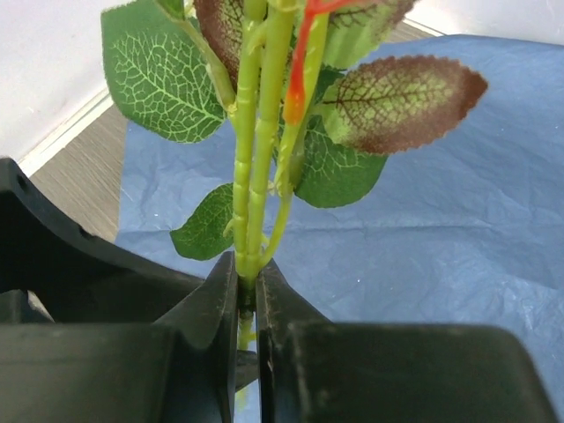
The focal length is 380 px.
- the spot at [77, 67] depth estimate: 55 cm
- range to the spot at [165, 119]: 10 cm
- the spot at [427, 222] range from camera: 41 cm
